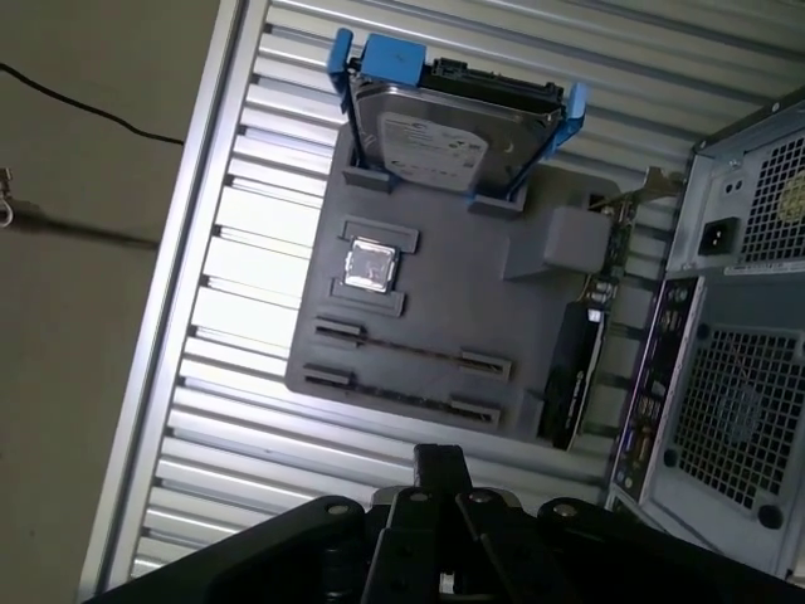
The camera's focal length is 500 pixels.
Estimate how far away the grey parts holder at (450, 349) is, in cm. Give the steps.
Actual size ~ 16.5 cm
Opposite edges: (422, 418), (469, 200)
Apparent size = sqrt((469 - 422)**2 + (418 - 200)**2) = 223 px
Distance = focal length * actual size / apparent size = 500 * 16.5 / 223 = 37.0 cm
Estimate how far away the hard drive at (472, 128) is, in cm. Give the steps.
Actual size ~ 11.1 cm
Opposite edges: (340, 93), (555, 150)
Apparent size = sqrt((555 - 340)**2 + (150 - 93)**2) = 222 px
Distance = focal length * actual size / apparent size = 500 * 11.1 / 222 = 25.0 cm
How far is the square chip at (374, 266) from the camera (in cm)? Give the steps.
Actual size ~ 3.6 cm
Opposite edges: (345, 259), (394, 272)
Apparent size = sqrt((394 - 345)**2 + (272 - 259)**2) = 51 px
Distance = focal length * actual size / apparent size = 500 * 3.6 / 51 = 35.3 cm
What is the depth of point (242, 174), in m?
0.376
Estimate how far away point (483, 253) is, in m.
0.370
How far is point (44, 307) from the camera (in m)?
1.128
